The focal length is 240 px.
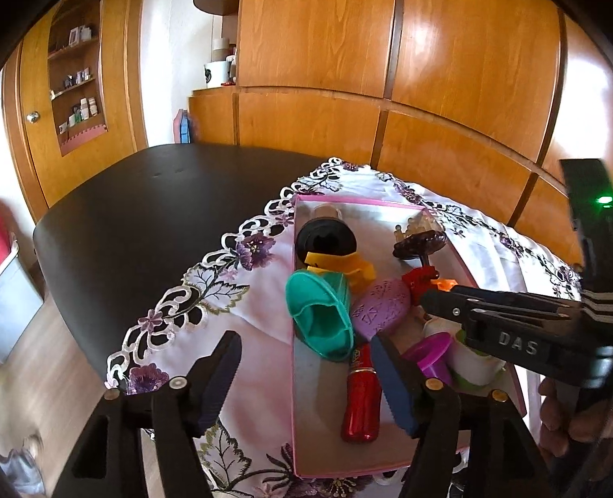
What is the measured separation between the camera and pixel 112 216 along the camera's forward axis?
0.330 meters

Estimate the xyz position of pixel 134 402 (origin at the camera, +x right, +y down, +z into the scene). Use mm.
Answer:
(-62, 53, 57)

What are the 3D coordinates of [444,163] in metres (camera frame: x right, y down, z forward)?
(0.309, -0.198, 0.458)

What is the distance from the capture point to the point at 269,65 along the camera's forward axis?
0.466 meters

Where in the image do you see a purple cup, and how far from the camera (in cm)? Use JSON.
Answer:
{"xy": [431, 354], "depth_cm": 13.2}

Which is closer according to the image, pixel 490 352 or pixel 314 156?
pixel 490 352

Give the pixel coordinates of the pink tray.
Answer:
(297, 389)

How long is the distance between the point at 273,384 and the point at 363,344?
7.3 cm

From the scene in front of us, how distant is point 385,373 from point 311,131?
569mm

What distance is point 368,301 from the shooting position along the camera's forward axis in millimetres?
187

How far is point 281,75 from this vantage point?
1.561 ft

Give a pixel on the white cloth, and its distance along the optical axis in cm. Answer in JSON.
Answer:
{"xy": [264, 307], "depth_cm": 21.1}

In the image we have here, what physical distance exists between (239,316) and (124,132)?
1.834m

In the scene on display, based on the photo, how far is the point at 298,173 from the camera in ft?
1.481

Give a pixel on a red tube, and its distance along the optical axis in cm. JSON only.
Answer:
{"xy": [362, 397], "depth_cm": 13.3}

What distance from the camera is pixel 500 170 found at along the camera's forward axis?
0.398 m

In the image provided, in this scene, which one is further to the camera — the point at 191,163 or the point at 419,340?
the point at 191,163

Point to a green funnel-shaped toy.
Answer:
[319,311]

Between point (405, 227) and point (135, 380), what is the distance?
1.193ft

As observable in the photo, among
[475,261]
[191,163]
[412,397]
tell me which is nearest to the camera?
[412,397]

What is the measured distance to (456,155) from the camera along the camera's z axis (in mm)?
434

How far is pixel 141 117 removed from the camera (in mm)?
1277

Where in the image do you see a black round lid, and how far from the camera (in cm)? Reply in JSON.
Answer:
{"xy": [327, 242], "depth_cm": 23.2}
